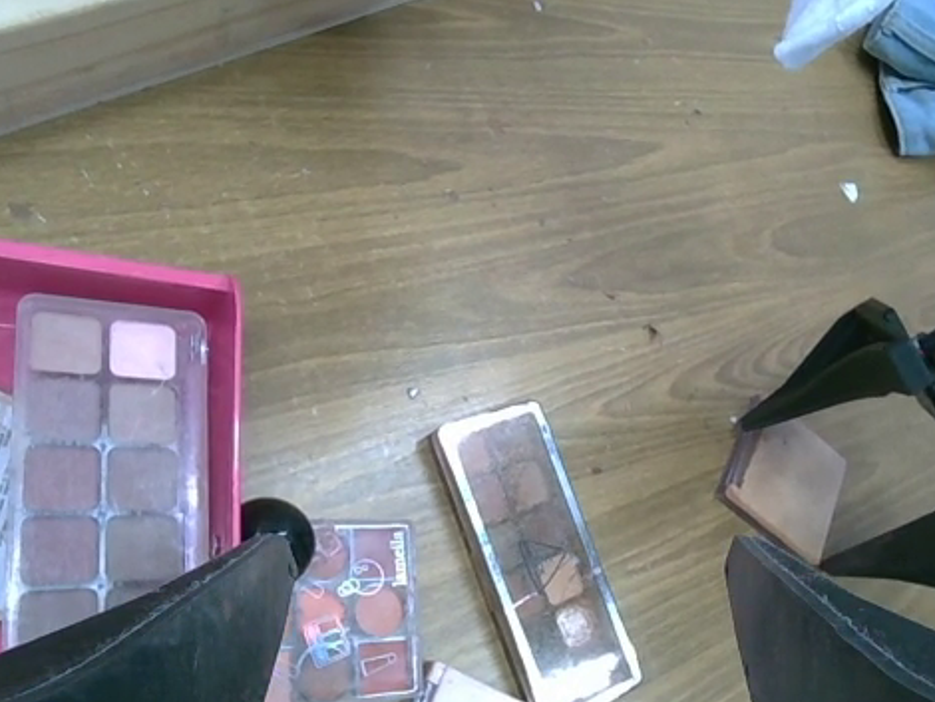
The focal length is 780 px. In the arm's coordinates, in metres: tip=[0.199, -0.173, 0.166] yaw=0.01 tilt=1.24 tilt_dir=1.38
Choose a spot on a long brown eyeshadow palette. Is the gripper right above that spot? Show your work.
Long brown eyeshadow palette: at (538, 559)
Spot straight below the gripper: (317, 623)
Error right in the picture ≈ 0.088 m
Error up in the picture ≈ 0.030 m
Picture right, in the arm's axes = (cos(yaw), sin(yaw)) = (cos(0.01), sin(0.01)) = (1.000, 0.010)
Picture up, in the arm's axes = (-sin(yaw), cos(yaw)) = (-0.010, 1.000)
Move = error right × picture right + error up × picture up = 0.088 × (1.000, 0.010) + 0.030 × (-0.010, 1.000) = (0.088, 0.031) m
New position = tip + move = (0.199, -0.173) + (0.088, 0.031) = (0.287, -0.142) m
Length of the move = √(0.088² + 0.031²) = 0.093 m
Lined up (within 0.02 m)? 0.093 ≥ 0.02, so no
